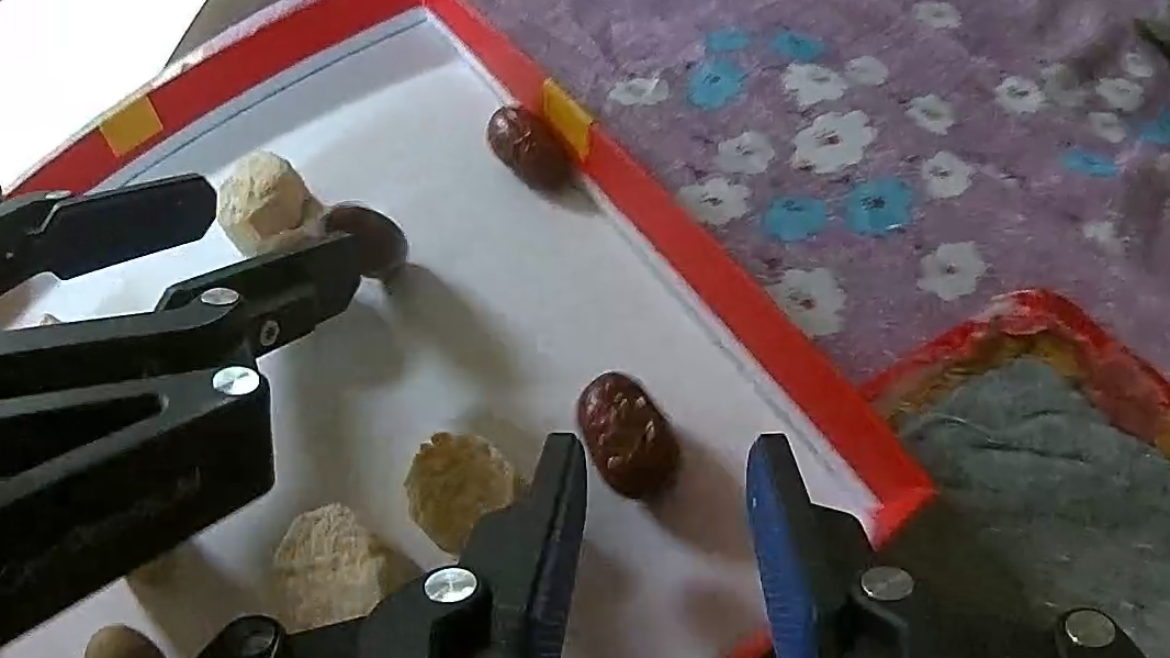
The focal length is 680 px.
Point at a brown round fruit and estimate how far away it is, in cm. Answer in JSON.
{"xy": [627, 434], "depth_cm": 13.5}
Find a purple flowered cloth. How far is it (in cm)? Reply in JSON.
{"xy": [913, 107], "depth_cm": 22.1}
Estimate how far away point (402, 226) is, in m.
0.186
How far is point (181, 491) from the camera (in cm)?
6.7
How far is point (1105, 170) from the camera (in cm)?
20.5
